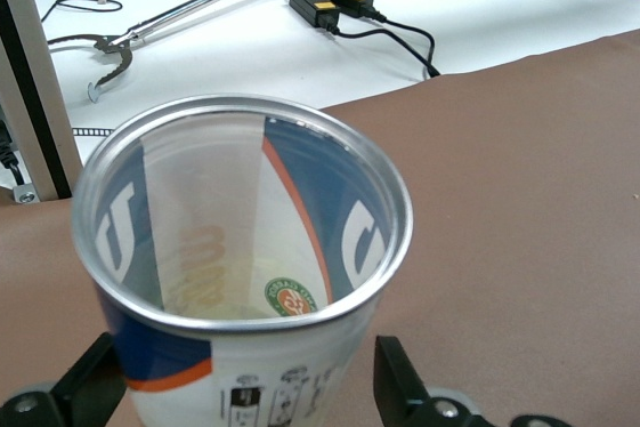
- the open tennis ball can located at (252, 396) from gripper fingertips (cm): 6.7
